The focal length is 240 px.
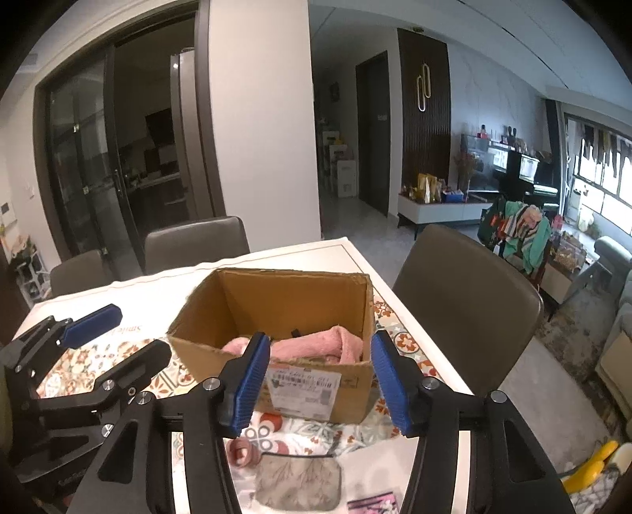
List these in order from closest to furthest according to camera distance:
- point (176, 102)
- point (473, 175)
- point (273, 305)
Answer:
point (273, 305), point (176, 102), point (473, 175)

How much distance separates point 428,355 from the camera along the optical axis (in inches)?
14.34

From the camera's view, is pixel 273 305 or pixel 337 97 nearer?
pixel 273 305

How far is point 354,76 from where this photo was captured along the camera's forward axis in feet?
8.406

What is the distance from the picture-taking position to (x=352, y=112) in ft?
9.772

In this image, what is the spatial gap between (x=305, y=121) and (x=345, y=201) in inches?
93.20

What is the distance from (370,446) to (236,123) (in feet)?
4.801

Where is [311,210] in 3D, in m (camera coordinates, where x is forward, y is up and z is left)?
(1.523, 0.392, 0.050)

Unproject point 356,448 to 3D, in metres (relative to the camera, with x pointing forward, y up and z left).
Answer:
(0.249, -0.225, -0.047)

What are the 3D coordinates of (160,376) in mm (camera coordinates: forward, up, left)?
(339, -186, 283)

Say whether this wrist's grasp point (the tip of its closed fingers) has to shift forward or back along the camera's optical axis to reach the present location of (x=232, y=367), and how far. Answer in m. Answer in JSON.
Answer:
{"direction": "back", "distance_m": 0.043}

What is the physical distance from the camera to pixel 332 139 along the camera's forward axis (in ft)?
11.510

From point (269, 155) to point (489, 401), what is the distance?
1450 mm

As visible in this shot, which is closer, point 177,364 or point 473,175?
point 177,364

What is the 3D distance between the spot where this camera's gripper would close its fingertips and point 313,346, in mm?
184

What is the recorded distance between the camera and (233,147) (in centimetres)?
119.1

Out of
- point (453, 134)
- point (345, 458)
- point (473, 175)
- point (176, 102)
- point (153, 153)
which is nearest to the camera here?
point (345, 458)

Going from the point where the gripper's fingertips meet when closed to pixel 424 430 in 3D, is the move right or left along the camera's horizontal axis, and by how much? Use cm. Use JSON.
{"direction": "right", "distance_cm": 3.2}

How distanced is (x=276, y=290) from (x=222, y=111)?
1.257m

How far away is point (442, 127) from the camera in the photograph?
2.082 metres

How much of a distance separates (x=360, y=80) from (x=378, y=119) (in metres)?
0.727

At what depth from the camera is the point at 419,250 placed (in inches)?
21.46

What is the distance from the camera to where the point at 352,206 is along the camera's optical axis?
329.6cm

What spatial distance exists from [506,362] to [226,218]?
2.578 feet

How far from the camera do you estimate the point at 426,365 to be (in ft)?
1.143

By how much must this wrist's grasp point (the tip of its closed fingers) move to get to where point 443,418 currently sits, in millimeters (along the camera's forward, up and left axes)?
(-71, -9, -37)

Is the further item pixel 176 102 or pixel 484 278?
pixel 176 102
